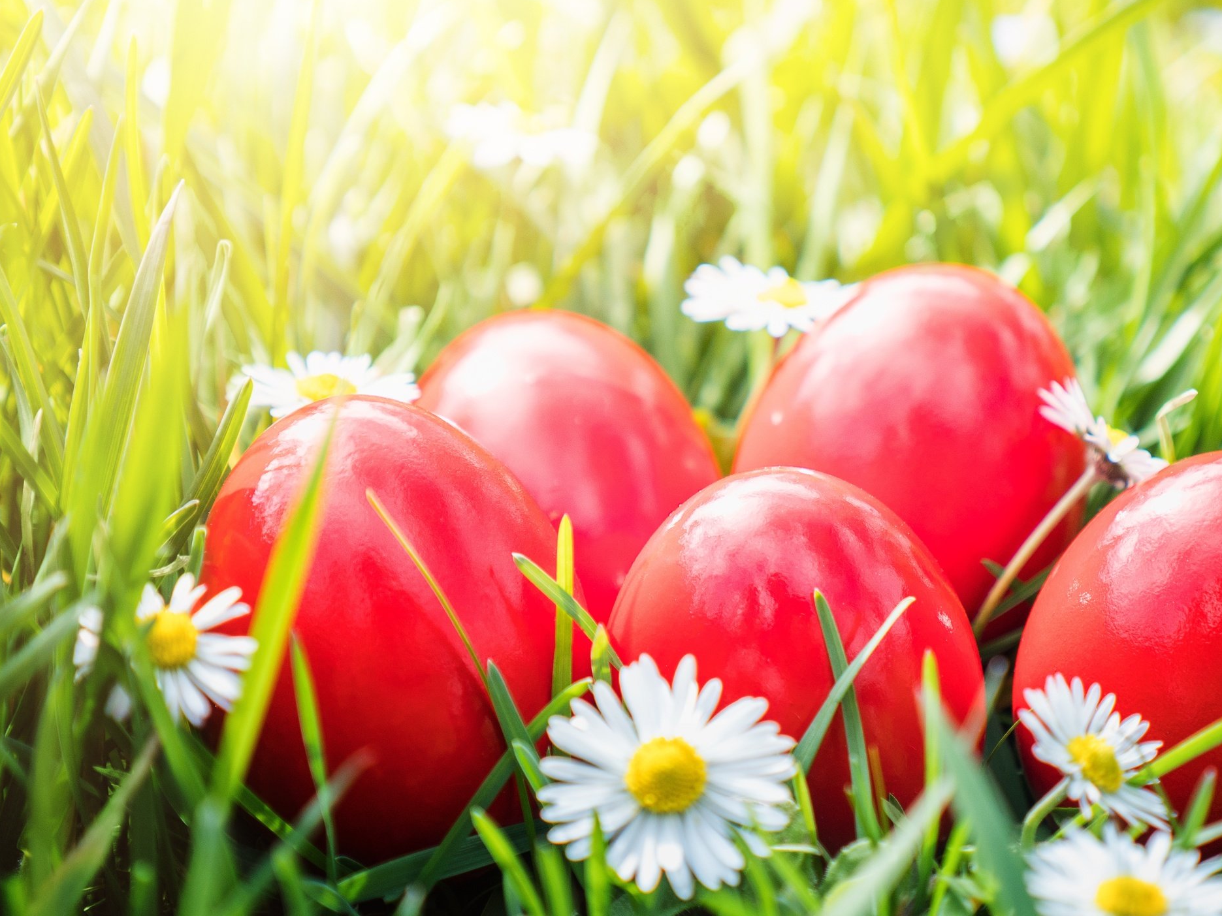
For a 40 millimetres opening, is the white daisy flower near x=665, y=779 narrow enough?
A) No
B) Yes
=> B) Yes
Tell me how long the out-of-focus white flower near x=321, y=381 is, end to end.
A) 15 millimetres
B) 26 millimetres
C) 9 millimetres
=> B) 26 millimetres
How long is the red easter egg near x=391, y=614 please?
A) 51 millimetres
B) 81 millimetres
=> A) 51 millimetres
